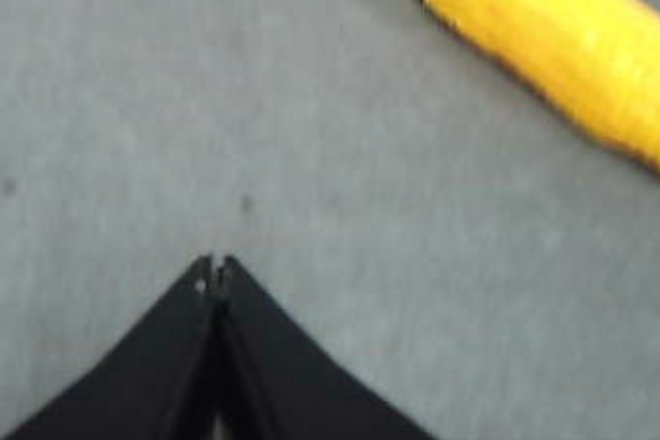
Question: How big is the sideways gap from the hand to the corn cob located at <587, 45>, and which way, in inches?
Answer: 4.9 in to the right

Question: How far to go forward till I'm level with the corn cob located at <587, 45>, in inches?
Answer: 6.6 in

